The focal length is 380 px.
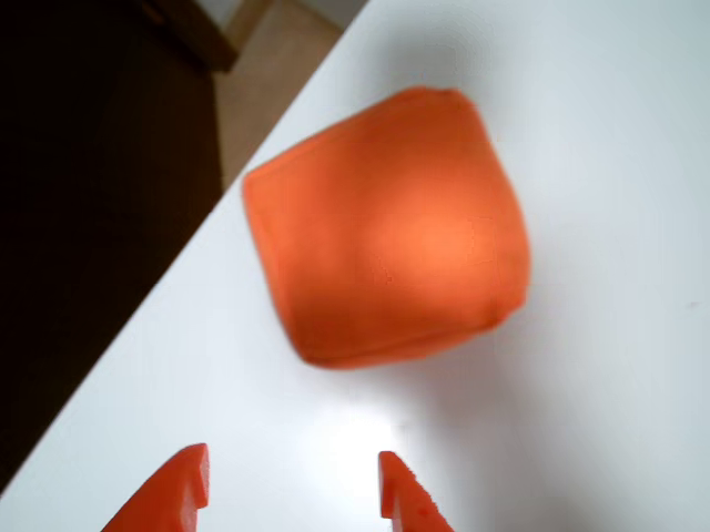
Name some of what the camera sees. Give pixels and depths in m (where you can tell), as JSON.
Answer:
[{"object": "bag", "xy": [388, 227]}, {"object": "table", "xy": [621, 123], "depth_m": 0.145}]

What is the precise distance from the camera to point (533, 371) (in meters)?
0.157

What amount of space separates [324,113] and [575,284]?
0.123m

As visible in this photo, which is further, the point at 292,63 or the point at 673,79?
the point at 292,63

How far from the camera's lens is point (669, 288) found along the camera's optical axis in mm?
148

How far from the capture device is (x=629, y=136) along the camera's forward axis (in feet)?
0.477

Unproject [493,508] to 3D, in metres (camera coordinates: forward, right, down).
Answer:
(0.164, 0.060, 0.101)

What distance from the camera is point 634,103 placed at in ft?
0.473

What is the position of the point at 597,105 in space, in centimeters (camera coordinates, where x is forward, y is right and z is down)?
(14.6, 9.3, -6.3)

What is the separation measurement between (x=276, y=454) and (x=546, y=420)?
0.117 m

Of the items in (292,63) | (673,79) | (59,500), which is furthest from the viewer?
(292,63)

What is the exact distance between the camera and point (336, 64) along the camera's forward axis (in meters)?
0.160

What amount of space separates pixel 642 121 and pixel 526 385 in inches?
4.37

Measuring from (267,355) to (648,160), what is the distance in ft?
0.566

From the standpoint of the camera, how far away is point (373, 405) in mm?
168

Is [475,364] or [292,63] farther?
[292,63]

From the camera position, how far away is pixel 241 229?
17.2cm

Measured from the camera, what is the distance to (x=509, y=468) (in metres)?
0.162
